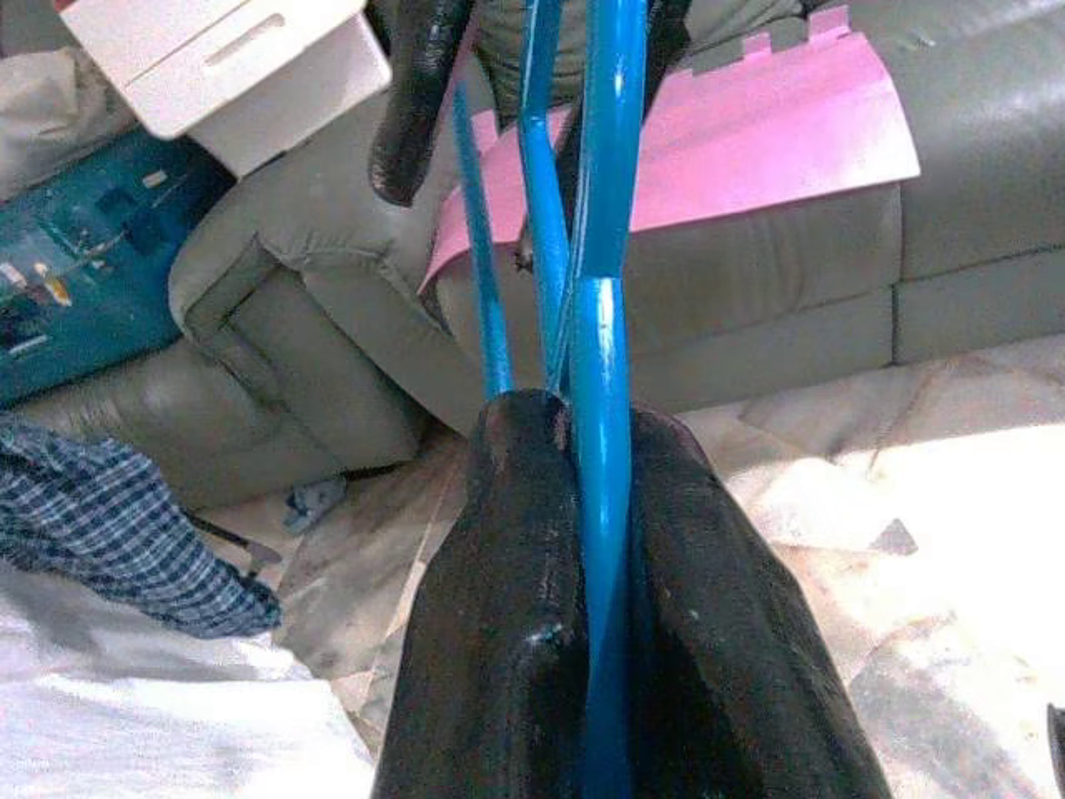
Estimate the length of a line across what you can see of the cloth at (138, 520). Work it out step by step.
Actual size ≈ 12.0 cm
Edges: (108, 597), (158, 472)
Apparent size = √((158 − 108)² + (597 − 472)²) = 135 px
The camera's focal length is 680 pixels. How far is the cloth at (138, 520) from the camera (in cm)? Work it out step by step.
Distance from the camera = focal length × actual size / apparent size = 680 × 12.0 / 135 = 60.4 cm
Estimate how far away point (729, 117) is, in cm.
82.9
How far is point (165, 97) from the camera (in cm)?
90.8
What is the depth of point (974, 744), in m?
0.678
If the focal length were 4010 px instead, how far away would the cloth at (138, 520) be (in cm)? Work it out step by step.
Distance from the camera = focal length × actual size / apparent size = 4010 × 12.0 / 135 = 356.4 cm
